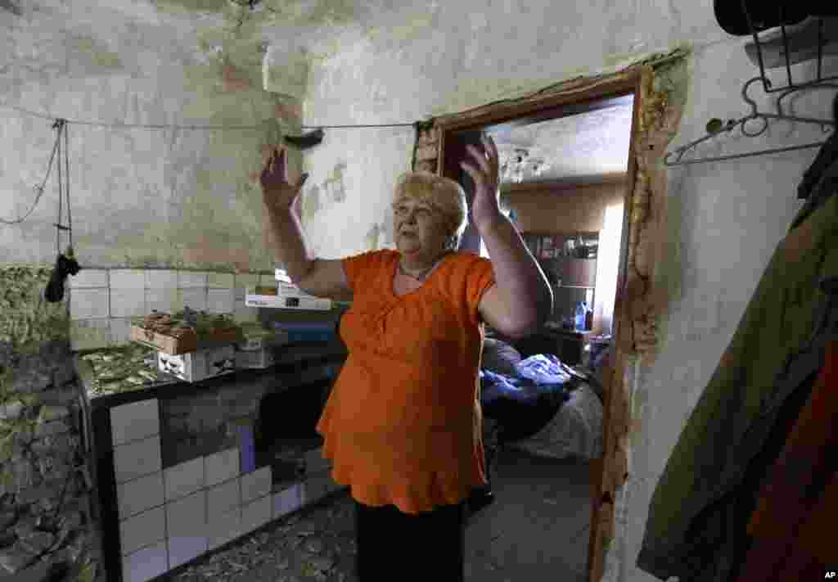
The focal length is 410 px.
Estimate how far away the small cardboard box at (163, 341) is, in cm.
136.7
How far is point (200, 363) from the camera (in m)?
1.432
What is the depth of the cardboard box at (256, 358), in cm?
156.8
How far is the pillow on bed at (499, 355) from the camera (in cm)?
294.1
